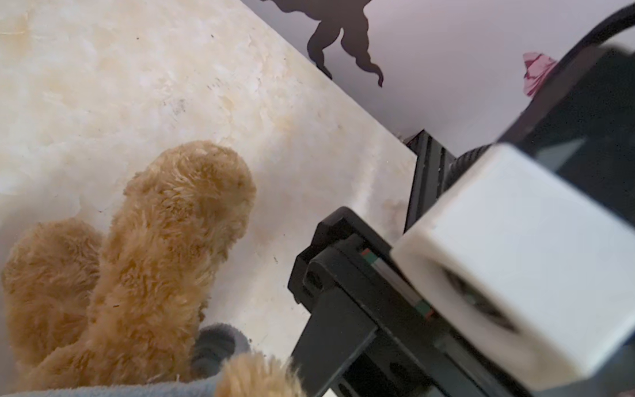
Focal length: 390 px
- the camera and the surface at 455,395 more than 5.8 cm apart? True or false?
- True.
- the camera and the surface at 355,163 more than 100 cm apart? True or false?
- False.
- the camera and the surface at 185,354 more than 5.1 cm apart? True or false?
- True.
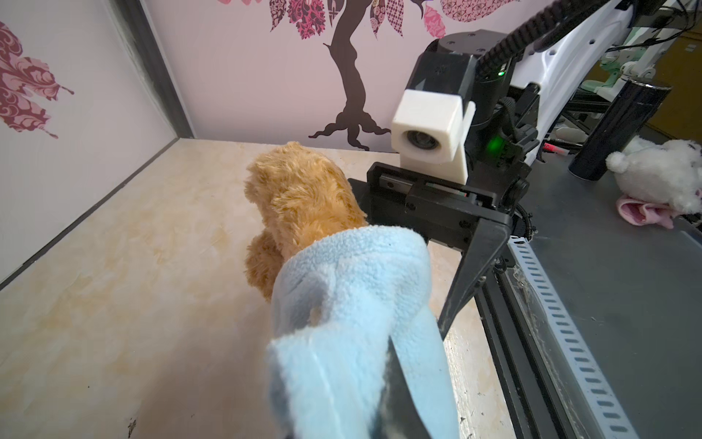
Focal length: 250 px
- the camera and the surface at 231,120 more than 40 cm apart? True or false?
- True.
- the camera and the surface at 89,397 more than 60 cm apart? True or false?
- False.
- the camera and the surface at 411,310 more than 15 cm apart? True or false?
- False.
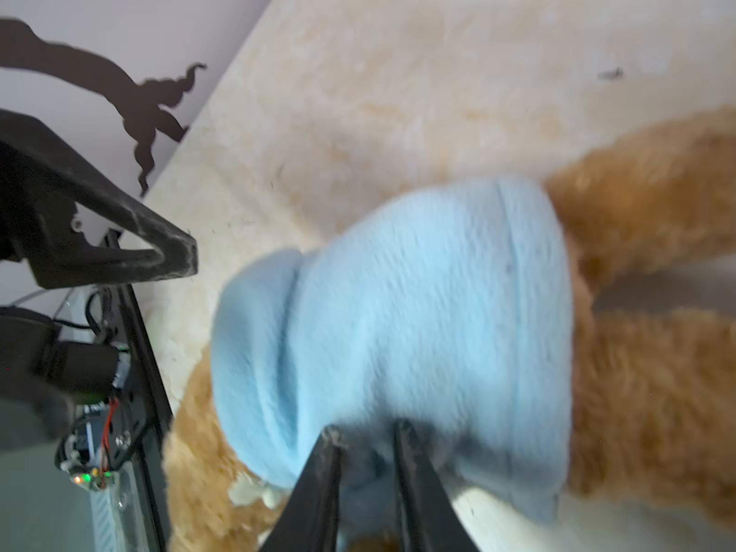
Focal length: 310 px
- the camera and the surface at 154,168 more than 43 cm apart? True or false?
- True.
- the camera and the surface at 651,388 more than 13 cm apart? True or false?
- False.
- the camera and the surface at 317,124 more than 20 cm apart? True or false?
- True.
